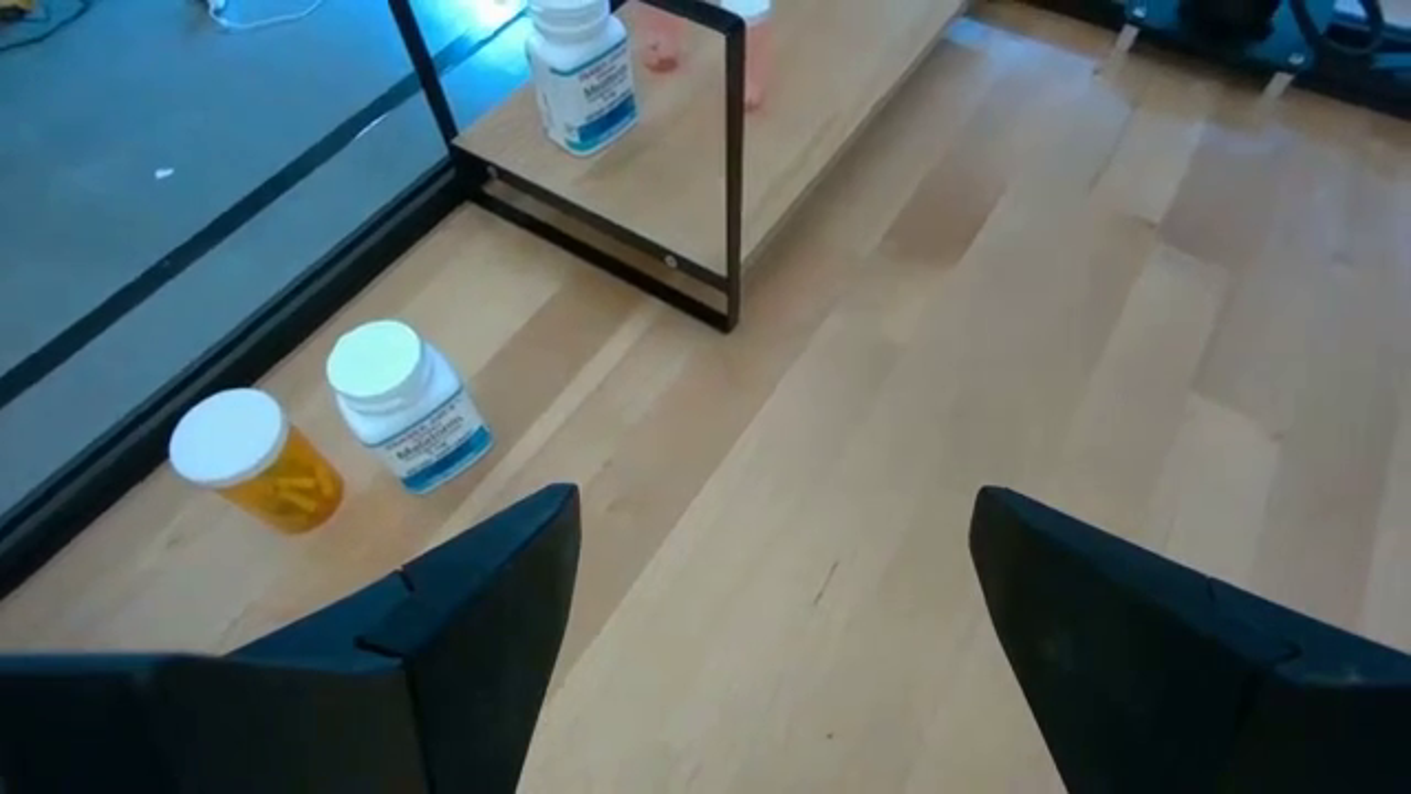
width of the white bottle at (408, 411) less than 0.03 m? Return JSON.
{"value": false}
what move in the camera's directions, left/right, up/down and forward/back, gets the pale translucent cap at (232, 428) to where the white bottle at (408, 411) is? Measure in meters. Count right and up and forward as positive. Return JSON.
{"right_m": 0.071, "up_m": 0.007, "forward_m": 0.008}
